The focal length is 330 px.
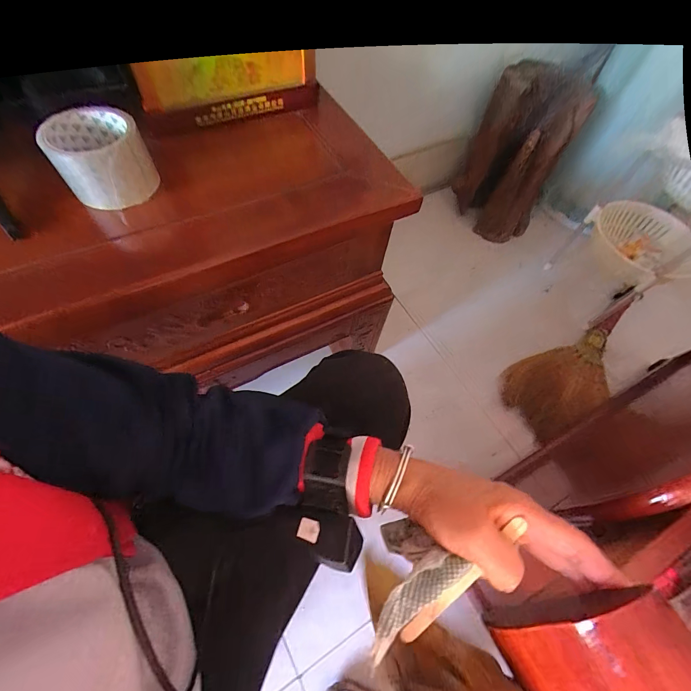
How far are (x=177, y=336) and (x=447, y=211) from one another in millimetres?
905

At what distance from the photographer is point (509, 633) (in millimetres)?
219

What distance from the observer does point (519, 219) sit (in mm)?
1005

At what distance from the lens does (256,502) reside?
27.2 centimetres

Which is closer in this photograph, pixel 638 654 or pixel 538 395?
pixel 638 654

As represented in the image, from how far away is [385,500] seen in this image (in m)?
0.251

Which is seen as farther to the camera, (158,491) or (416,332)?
(416,332)

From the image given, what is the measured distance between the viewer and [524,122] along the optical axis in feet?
2.853

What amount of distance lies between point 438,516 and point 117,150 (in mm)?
450

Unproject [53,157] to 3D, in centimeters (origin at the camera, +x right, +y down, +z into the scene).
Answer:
(-30.0, -19.3, 33.9)

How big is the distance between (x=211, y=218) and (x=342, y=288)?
0.760ft

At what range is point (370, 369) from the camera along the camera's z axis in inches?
14.59

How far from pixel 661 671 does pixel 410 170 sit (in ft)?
3.803

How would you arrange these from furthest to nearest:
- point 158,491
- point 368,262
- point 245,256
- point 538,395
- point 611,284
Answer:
point 611,284 > point 538,395 > point 368,262 > point 245,256 > point 158,491

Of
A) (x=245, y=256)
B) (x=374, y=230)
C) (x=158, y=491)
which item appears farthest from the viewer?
(x=374, y=230)

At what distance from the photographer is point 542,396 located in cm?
78.2

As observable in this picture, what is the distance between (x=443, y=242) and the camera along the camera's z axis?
1.112 m

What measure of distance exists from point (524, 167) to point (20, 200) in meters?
1.047

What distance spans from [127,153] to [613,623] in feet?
1.775

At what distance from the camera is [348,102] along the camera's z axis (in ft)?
1.734

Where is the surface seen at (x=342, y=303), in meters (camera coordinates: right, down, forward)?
(-0.006, -0.072, 0.573)

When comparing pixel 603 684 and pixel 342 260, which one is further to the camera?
pixel 342 260

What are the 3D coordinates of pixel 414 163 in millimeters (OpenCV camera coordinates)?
(221, -584, 1060)
